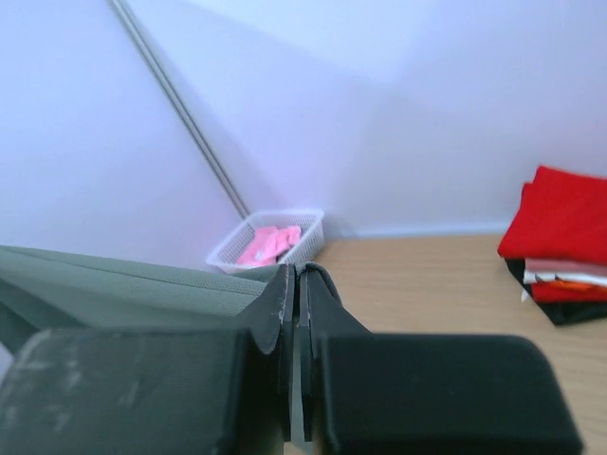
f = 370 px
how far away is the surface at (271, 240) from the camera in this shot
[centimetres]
109.5
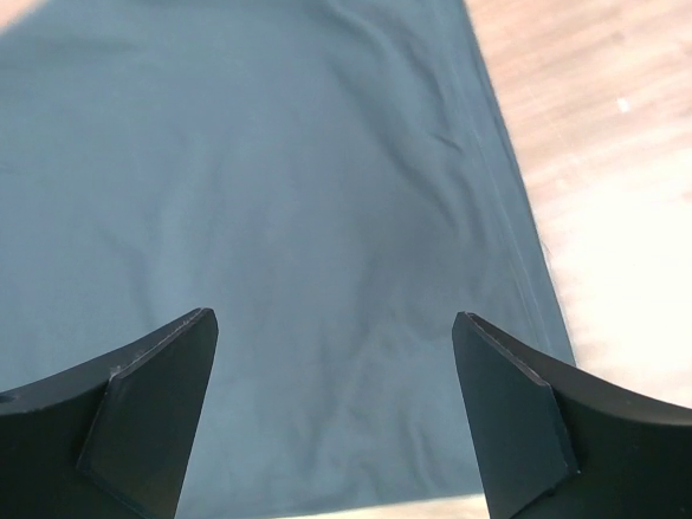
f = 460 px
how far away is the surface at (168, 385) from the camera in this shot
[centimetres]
10.9
